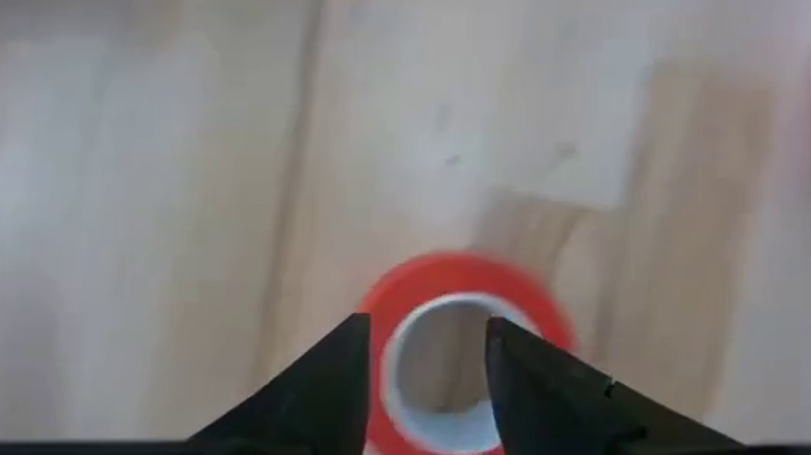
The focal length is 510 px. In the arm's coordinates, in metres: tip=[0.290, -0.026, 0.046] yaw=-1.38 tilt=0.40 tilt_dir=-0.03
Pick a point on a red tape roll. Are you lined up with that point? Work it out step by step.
Red tape roll: pixel (457, 373)
Going straight down, the gripper lands at: (417, 327)
Error right in the picture ≈ 0.016 m
Error up in the picture ≈ -0.016 m
Picture right, in the arm's axes = (cos(yaw), sin(yaw)) = (cos(-1.38), sin(-1.38)) = (0.190, -0.982)
Picture up, in the arm's axes = (-sin(yaw), cos(yaw)) = (0.982, 0.190)
Move = error right * picture right + error up * picture up = 0.016 * (0.190, -0.982) + (-0.016) * (0.982, 0.190) = (-0.013, -0.019) m
New position = tip + move = (0.290, -0.026) + (-0.013, -0.019) = (0.277, -0.045) m
Distance to move = sqrt((-0.013)^2 + (-0.019)^2) = 0.023 m
Lined up (within 0.02 m)? 0.023 >= 0.02, so no
